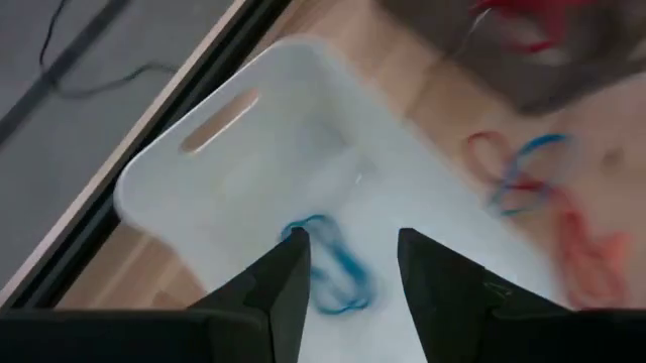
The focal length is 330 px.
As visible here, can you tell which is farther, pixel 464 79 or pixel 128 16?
pixel 128 16

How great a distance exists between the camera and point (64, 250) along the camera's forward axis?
0.769 feet

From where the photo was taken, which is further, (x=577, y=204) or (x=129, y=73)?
(x=129, y=73)

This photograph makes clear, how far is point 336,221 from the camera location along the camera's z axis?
9.35 inches

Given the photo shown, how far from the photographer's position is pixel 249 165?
246 millimetres

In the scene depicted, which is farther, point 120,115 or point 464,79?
point 120,115

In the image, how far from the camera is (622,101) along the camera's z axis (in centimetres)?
24.3

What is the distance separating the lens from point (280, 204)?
241mm

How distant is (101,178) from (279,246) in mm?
222

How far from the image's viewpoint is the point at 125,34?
1.286 metres

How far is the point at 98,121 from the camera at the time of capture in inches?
48.02

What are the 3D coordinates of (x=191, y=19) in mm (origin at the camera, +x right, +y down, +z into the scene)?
(-530, -651, 1279)

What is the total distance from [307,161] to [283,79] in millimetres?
69

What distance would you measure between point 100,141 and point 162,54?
15.82 inches

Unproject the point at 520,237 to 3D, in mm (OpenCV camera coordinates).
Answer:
(138, 37, 230)

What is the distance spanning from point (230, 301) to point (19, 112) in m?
1.690

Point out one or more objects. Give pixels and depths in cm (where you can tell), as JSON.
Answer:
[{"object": "blue rubber band", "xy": [333, 267]}, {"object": "white rectangular plastic basket", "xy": [252, 192], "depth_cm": 24.4}]

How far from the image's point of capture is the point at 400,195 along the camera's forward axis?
0.238 m
